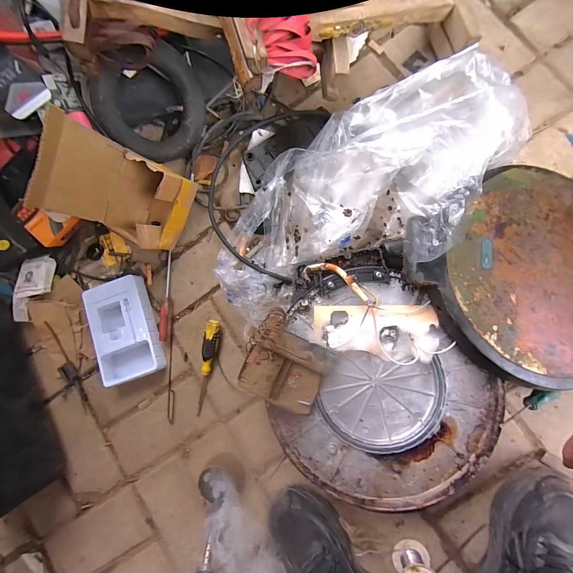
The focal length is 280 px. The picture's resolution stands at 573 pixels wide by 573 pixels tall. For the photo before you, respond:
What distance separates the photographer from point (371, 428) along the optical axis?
0.397 metres

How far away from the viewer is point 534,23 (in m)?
0.480

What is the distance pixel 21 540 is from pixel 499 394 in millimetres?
849

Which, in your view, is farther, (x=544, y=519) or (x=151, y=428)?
(x=151, y=428)

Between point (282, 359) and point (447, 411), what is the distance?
237mm

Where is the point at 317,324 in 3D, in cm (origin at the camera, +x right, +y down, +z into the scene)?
(4.4, 5.5, 40.3)

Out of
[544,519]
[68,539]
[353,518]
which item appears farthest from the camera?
[68,539]

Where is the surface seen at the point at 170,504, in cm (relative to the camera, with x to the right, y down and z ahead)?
(-19.9, 37.2, 48.0)

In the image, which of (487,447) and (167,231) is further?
(167,231)

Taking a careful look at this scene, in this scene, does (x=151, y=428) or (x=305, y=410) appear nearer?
(x=305, y=410)

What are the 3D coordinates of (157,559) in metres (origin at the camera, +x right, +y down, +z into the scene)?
(-0.219, 0.462, 0.476)

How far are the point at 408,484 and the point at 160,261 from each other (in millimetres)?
532

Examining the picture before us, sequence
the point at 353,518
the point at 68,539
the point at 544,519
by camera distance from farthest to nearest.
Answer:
the point at 68,539 → the point at 353,518 → the point at 544,519

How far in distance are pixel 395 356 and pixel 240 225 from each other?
1.054 feet

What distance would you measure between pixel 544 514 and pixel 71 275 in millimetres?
830

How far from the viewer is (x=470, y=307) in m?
0.361

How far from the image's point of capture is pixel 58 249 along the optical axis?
528 millimetres

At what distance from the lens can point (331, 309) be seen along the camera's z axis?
41.8 centimetres

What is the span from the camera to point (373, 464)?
1.273 ft

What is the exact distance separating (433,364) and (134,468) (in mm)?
530

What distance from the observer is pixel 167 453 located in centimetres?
49.0

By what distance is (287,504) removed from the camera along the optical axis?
0.423 meters

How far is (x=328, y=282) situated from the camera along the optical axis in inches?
16.44
